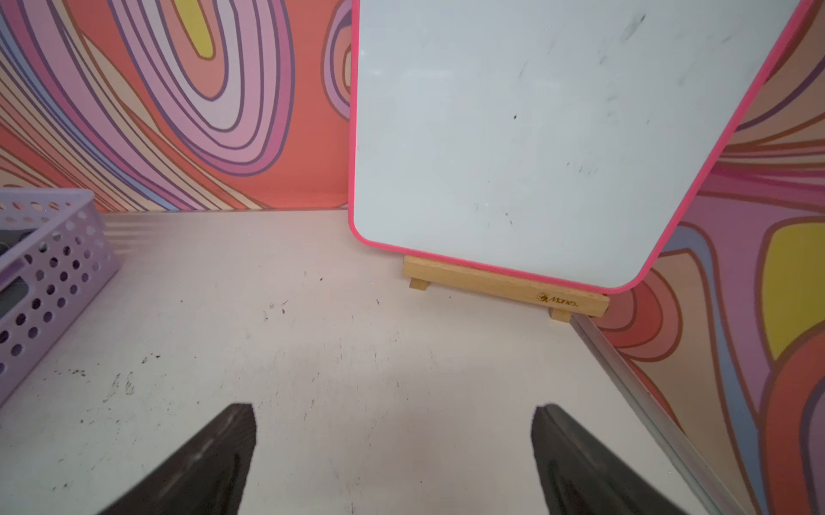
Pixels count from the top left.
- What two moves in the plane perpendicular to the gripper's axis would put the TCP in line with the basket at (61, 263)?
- left: 29.0cm, down: 2.6cm
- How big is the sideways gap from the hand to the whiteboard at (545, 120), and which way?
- right: 11.0cm
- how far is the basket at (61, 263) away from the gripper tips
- 32.8cm
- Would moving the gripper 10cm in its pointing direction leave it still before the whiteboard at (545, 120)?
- yes
